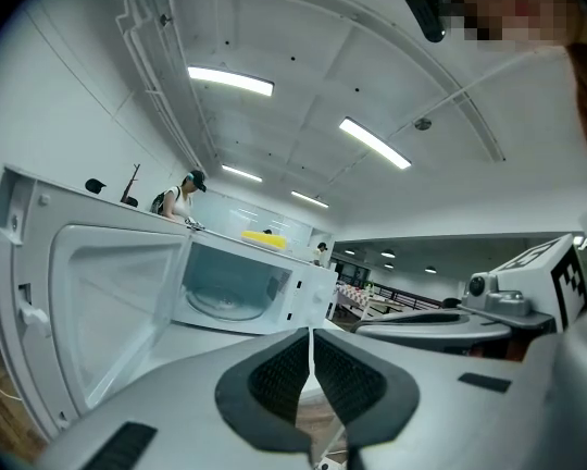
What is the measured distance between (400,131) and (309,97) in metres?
1.685

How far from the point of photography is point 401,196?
3519 millimetres

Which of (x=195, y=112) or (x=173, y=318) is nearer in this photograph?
(x=173, y=318)

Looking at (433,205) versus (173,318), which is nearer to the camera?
(173,318)

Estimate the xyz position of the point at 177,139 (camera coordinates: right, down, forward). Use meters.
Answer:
(-2.777, -2.271, 3.257)

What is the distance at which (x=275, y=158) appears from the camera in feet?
15.408

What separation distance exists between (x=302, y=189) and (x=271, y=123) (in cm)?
278.2

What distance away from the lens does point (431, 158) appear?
7.182 ft

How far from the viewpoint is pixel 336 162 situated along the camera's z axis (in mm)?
3961

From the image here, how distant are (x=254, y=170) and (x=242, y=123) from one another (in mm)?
2131

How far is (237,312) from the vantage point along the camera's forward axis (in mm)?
455

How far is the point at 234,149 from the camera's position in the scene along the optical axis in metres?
4.755

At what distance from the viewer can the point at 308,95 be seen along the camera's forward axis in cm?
245.0

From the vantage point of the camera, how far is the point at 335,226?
19.598 ft

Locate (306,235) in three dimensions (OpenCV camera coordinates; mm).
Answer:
(438, 17, 5765)

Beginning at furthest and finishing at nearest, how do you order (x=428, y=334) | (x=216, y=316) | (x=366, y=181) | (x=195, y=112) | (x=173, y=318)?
(x=366, y=181)
(x=195, y=112)
(x=216, y=316)
(x=173, y=318)
(x=428, y=334)

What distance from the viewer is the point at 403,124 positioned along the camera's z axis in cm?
202.1

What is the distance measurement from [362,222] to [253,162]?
4026 millimetres

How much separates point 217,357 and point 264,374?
23 mm

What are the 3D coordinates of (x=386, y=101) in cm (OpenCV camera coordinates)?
(132.4, -203.9, 186.0)

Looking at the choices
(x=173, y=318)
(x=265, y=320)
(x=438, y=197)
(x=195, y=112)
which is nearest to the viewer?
(x=173, y=318)

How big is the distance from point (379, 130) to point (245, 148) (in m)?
3.738

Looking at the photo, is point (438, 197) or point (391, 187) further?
point (391, 187)
